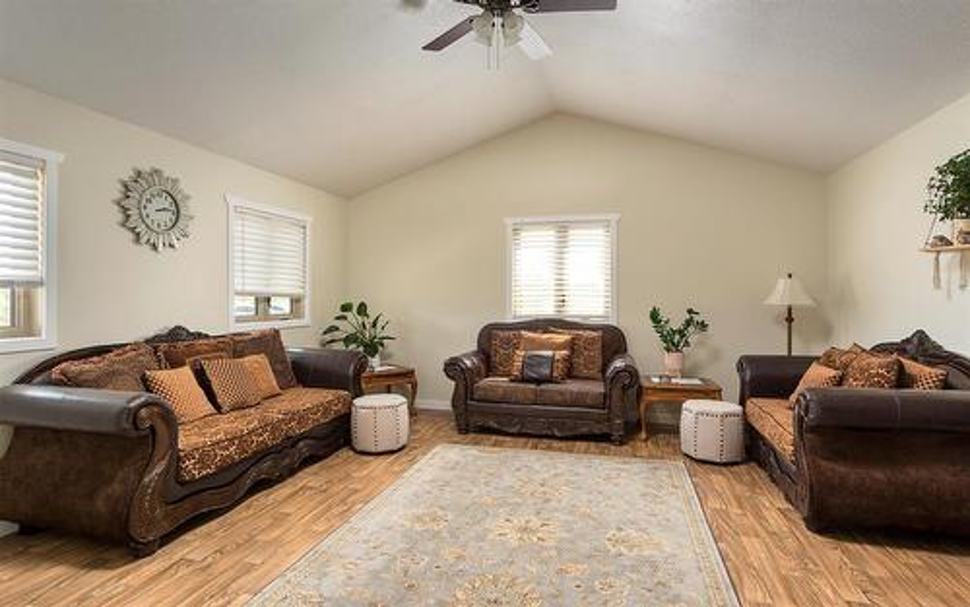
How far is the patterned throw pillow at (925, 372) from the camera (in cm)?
293.4
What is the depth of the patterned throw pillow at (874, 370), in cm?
309.2
